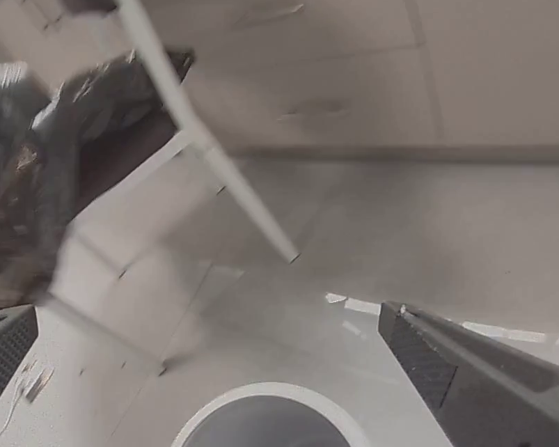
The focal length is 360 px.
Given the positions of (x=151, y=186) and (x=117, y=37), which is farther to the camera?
(x=151, y=186)

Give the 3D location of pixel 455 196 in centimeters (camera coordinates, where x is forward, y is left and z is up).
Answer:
(71.9, -35.6, 4.1)

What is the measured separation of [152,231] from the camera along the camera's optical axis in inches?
39.97

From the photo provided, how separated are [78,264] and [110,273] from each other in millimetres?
169

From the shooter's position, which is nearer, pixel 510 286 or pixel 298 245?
pixel 510 286

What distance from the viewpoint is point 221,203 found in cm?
97.4

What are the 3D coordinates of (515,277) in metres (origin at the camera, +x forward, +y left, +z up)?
(0.590, -0.400, -0.106)

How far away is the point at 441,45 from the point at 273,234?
44.0 centimetres

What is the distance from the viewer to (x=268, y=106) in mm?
737

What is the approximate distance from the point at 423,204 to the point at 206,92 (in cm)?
52.6

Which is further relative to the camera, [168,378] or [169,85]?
[168,378]

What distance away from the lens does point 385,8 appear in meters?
0.459

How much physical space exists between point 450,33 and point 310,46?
225mm

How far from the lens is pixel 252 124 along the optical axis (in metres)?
0.808

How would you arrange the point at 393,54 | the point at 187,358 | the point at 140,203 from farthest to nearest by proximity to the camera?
the point at 140,203 → the point at 187,358 → the point at 393,54

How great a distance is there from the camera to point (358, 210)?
79.5 cm

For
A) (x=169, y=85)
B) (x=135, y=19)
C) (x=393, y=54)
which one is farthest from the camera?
(x=393, y=54)

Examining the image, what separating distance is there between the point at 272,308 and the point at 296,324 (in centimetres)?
6.4

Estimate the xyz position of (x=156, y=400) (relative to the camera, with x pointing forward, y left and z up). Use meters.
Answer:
(0.703, 0.231, -0.371)

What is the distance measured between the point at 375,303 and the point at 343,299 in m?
0.059

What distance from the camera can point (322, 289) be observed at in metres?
0.729

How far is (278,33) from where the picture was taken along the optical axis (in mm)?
559

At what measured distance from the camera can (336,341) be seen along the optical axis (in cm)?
65.9
